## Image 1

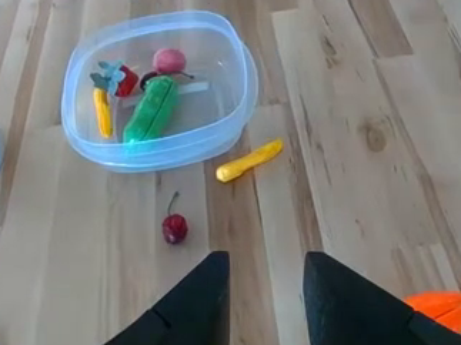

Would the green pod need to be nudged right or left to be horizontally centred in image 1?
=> Right
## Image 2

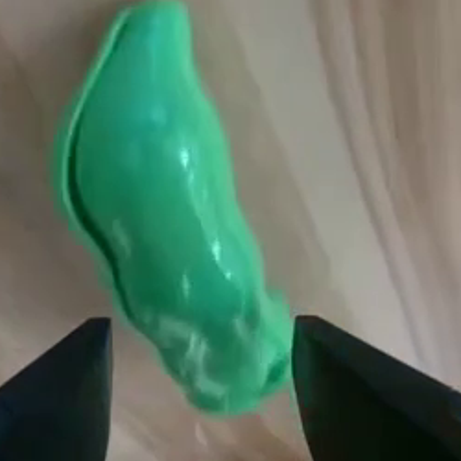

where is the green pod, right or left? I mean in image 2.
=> Left
